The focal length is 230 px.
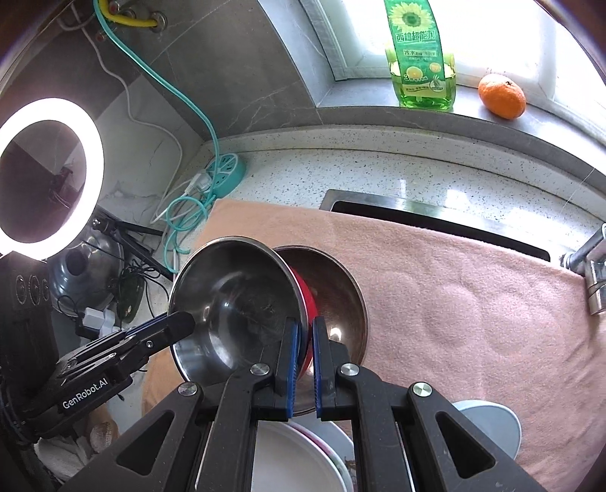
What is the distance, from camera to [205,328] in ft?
0.547

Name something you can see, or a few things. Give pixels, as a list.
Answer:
- bottle (419, 57)

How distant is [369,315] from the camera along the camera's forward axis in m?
0.226

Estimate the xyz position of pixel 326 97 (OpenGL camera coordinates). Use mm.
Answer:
(39, 288, -332)

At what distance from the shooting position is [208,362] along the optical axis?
0.514ft

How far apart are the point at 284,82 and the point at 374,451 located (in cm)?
42.1

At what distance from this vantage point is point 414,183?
0.303 m

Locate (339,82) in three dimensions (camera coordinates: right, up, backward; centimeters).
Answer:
(6.7, 34.5, -34.5)

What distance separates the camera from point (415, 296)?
0.704 ft

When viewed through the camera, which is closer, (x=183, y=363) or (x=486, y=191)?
(x=183, y=363)

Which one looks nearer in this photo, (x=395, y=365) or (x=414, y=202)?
(x=395, y=365)

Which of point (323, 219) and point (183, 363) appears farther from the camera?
point (323, 219)

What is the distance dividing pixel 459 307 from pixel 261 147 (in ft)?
1.546

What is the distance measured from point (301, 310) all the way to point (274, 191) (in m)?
0.325

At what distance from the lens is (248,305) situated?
0.169 metres

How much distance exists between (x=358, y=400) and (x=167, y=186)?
1.954 ft

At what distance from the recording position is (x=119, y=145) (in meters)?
0.338

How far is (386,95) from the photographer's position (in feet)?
0.924
